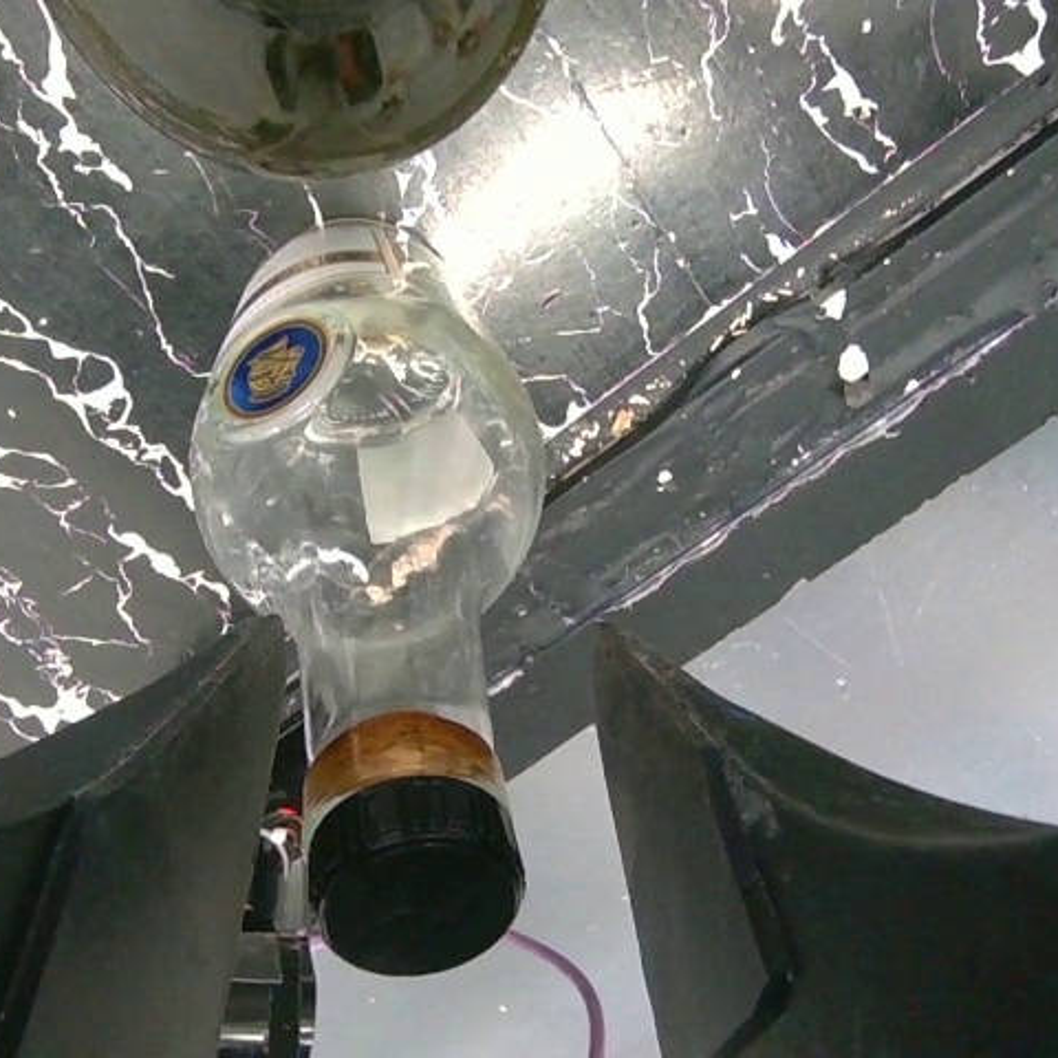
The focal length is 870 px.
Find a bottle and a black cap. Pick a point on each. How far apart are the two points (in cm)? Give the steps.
Bottle: at (366, 472), depth ≈ 16.8 cm
Black cap: at (411, 860), depth ≈ 10.5 cm
Gap across the image ≈ 5.3 cm
Depth gap = 16.8 − 10.5 = 6.3 cm
Total distance = √(gap across the image² + depth gap²) = √(5.3² + 6.3²) = 8.2 cm
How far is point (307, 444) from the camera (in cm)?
17.3
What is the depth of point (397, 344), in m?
0.18
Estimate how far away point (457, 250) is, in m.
0.32
